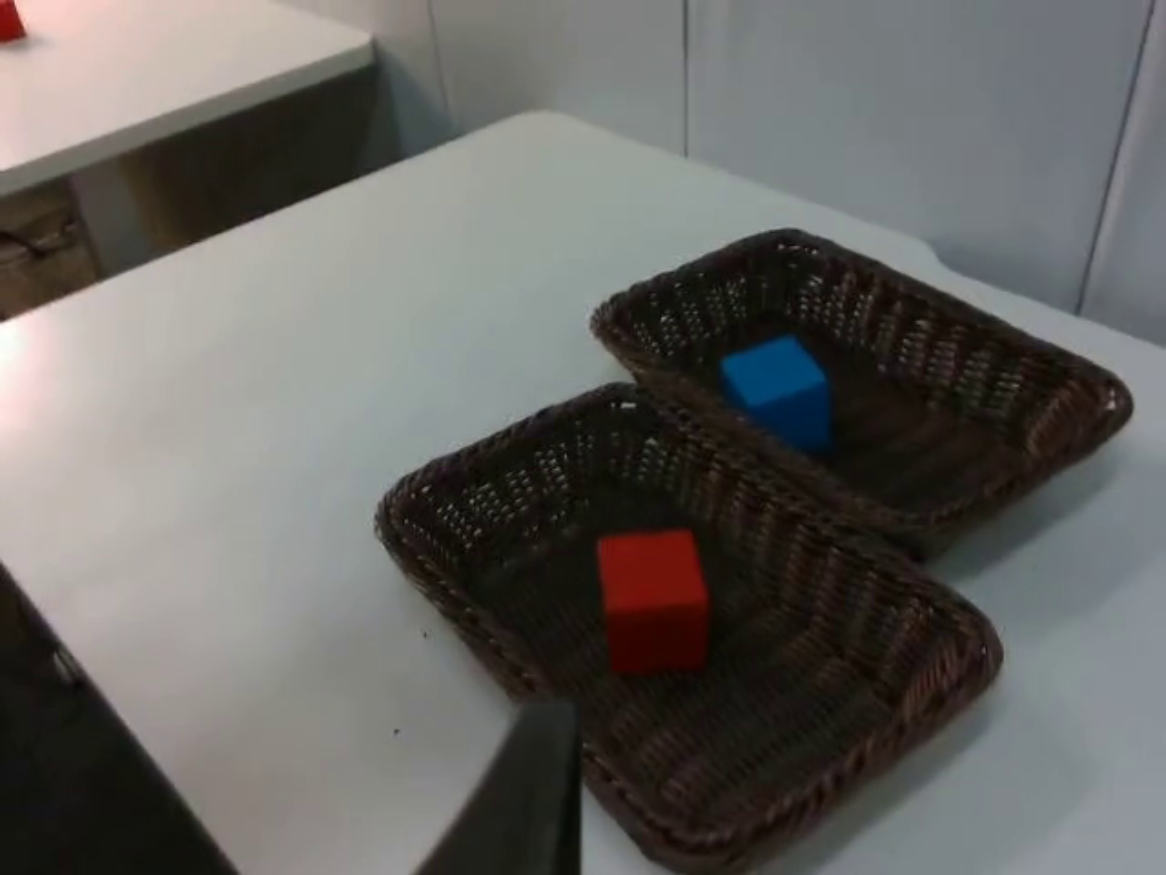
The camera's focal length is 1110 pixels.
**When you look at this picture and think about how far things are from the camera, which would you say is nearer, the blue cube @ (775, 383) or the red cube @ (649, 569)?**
Going with the red cube.

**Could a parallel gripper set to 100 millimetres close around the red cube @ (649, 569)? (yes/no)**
Yes.

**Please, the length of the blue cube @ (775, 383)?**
75 millimetres or so.

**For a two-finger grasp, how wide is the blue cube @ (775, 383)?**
roughly 51 millimetres

